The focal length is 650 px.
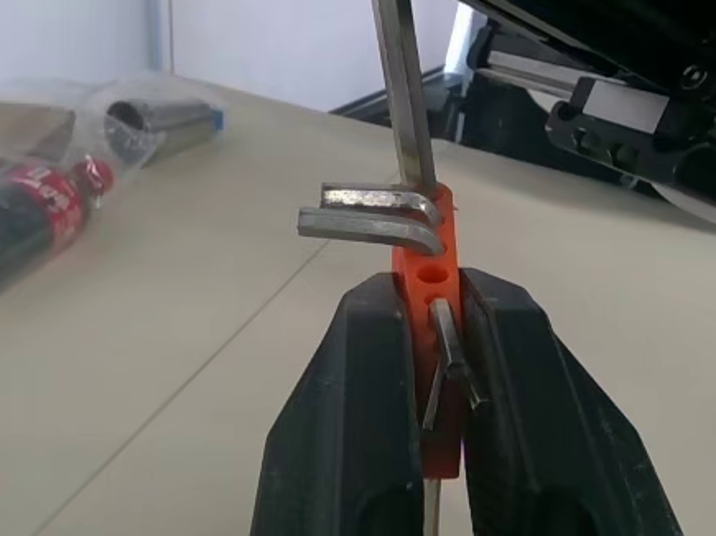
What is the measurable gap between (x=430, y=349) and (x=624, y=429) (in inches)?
0.99

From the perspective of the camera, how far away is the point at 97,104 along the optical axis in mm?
597

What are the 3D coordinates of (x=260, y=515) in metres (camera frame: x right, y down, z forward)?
(-0.009, 0.023, 0.062)

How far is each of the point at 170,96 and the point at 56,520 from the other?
1.499 ft

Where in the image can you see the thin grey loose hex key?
(390,36)

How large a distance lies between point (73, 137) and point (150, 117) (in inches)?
3.48

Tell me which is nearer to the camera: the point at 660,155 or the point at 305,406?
the point at 305,406

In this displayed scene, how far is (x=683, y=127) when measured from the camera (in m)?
0.110

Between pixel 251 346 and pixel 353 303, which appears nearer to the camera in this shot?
pixel 353 303

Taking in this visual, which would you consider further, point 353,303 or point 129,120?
point 129,120

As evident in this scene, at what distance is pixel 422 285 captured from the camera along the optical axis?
0.088 m

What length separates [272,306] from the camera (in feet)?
1.445

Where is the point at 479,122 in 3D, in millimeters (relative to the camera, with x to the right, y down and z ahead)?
(147, -176, 784)

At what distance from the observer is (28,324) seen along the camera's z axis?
0.397 metres

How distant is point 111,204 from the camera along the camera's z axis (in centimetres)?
53.5

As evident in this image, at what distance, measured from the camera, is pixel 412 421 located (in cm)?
6.4

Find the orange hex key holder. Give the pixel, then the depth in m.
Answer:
(425, 293), 0.087 m

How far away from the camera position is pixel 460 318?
0.279 ft

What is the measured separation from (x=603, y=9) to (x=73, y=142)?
49.3 centimetres
